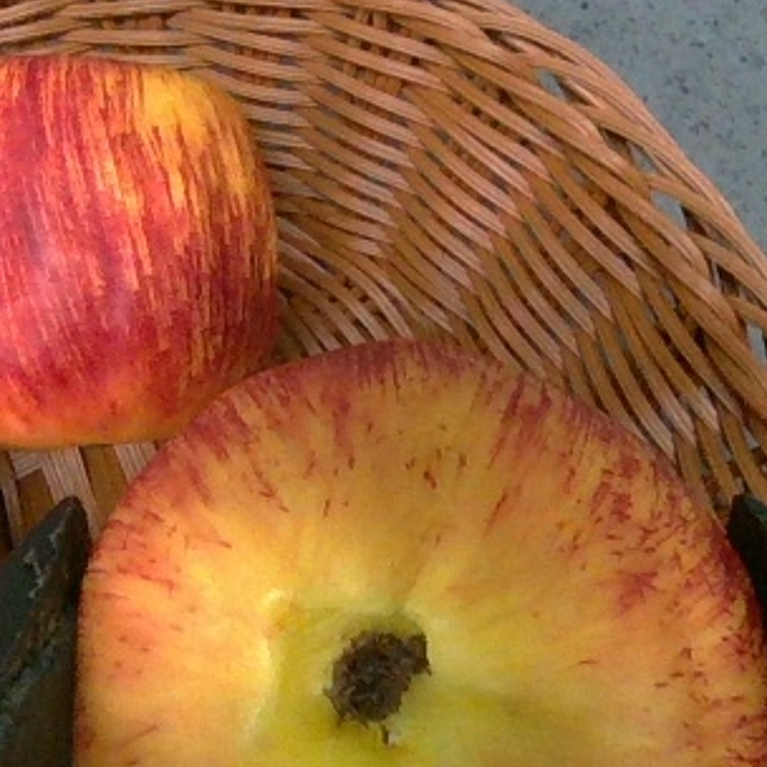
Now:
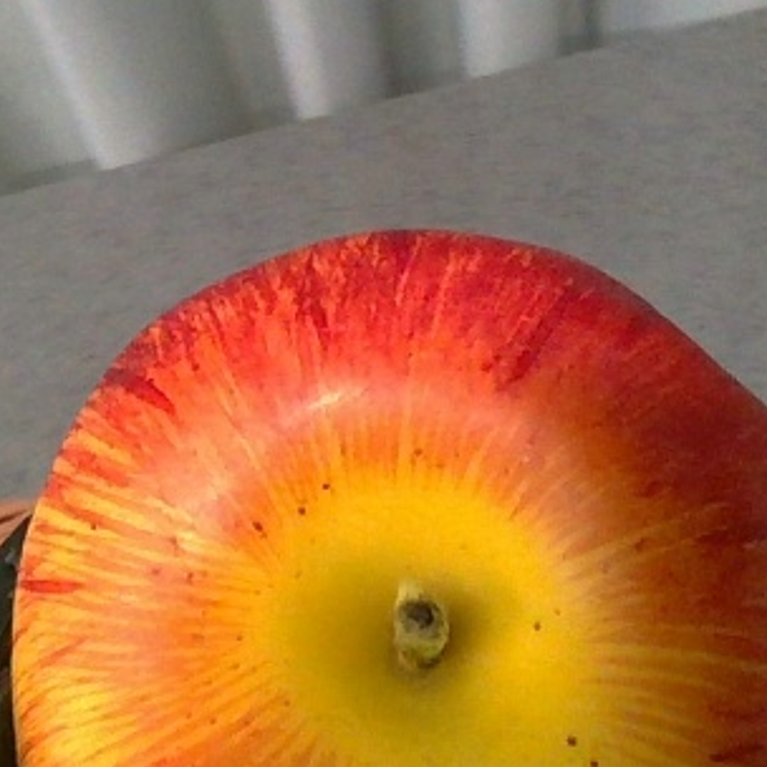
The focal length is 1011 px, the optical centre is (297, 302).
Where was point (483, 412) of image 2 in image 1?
moved
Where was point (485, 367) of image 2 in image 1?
moved
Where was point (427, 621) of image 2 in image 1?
moved
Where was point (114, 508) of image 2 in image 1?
moved
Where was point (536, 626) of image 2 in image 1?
moved
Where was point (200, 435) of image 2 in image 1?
moved
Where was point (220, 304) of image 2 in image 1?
moved
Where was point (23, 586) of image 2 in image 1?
on the gripper
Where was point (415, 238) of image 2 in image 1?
moved
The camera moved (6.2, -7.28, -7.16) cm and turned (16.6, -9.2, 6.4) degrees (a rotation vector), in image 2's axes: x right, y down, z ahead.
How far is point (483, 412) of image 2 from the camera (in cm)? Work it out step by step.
Same point in image 1: it moved, so can't triangulate
Depth ≈ 6.9 cm
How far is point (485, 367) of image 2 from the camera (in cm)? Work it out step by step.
Same point in image 1: it moved, so can't triangulate
Depth ≈ 7.0 cm
